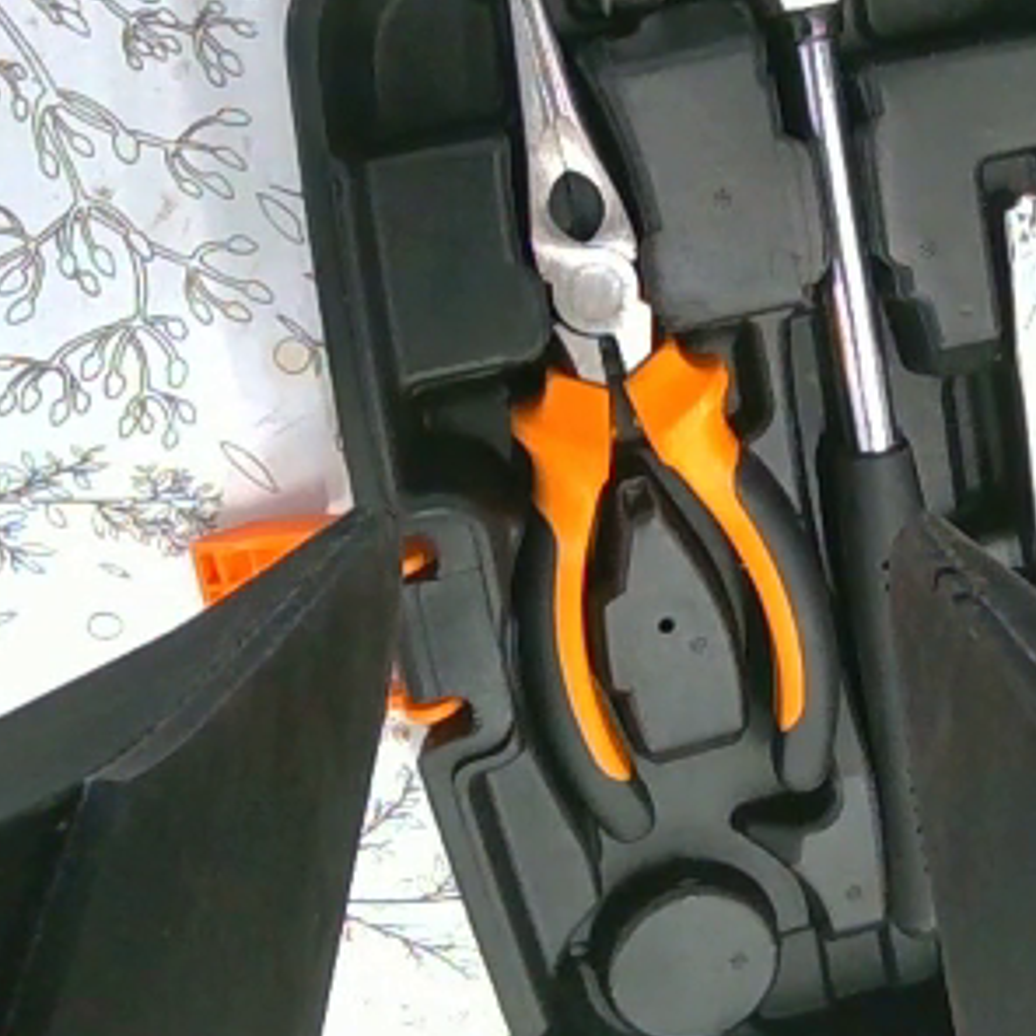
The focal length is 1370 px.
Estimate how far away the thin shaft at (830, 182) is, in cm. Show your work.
True size ≈ 7.9 cm
Endpoints: (804, 20), (875, 451)
Size in the image = sqrt((875 - 804)^2 + (451 - 20)^2) = 437 px
Distance = focal length * true size / size in the image = 1370 * 7.9 / 437 = 24.8 cm
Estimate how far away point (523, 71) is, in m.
0.230
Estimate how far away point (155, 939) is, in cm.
8.0
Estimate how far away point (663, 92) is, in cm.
22.9
